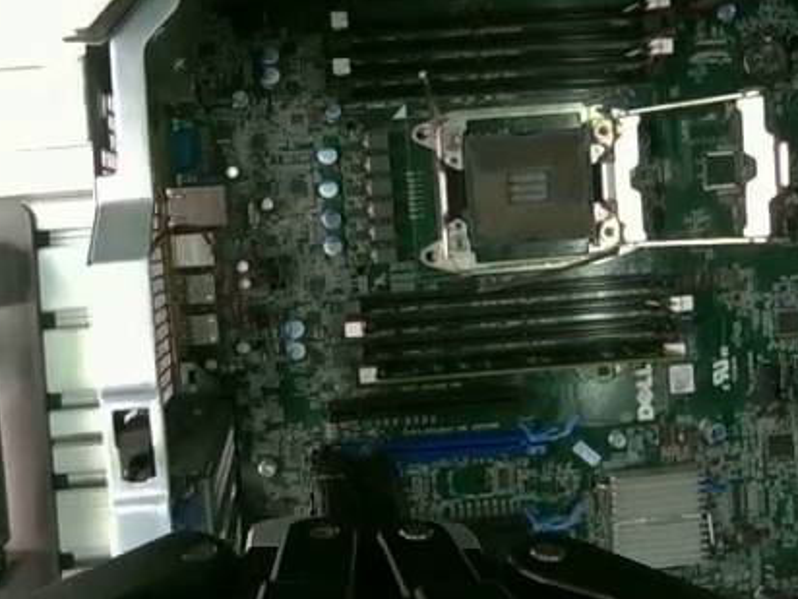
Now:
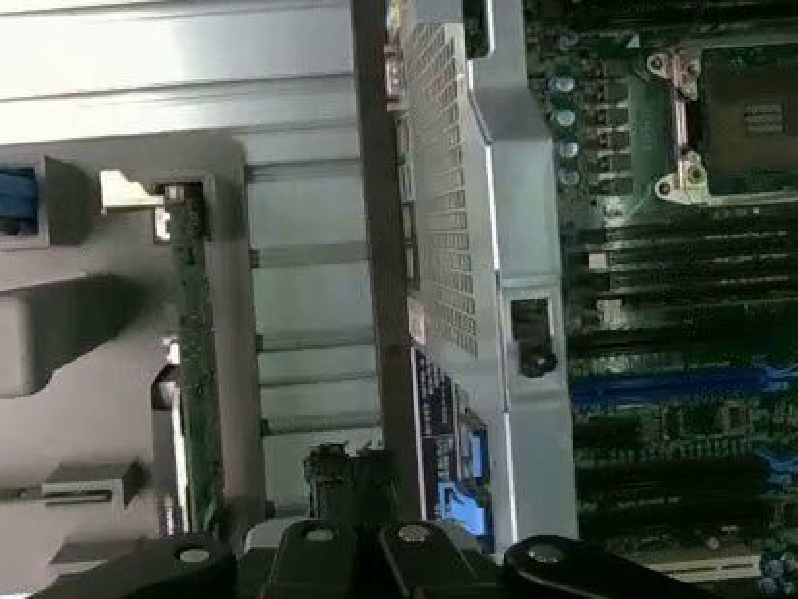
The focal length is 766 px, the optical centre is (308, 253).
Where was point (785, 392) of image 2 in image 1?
[548, 454]
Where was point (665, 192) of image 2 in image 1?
[432, 260]
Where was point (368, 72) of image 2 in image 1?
hidden
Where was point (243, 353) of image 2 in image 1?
[32, 411]
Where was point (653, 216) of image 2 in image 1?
[421, 282]
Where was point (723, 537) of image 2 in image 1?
hidden
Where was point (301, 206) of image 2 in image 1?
hidden
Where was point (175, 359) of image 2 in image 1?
out of view
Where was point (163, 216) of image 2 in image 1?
out of view
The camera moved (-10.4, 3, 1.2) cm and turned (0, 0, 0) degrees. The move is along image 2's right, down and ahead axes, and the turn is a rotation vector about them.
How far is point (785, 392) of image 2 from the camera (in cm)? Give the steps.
Match in image 1: (548, 454)
Lens distortion: small
Corrected for the turn = (548, 454) rotated by (0, 0, 0) degrees = (548, 454)
Shift in x = 548 - 785 = -237 px
Pixels from centre = 548 - 308 = 240 px
Depth = (focal length * move right - pixels from centre * move ahead) / shift = (766 * (-10.4) - 240 * 1.2) / (-237) = (-7966.4 - 288) / (-237) = -8254.4 / (-237) = 34.8 cm
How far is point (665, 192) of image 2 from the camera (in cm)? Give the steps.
Match in image 1: (432, 260)
Lens distortion: small
Corrected for the turn = (432, 260) rotated by (0, 0, 0) degrees = (432, 260)
Shift in x = 432 - 665 = -233 px
Pixels from centre = 432 - 308 = 124 px
Depth = (focal length * move right - pixels from centre * move ahead) / shift = (766 * (-10.4) - 124 * 1.2) / (-233) = (-7966.4 - 148.8) / (-233) = -8115.2 / (-233) = 34.8 cm
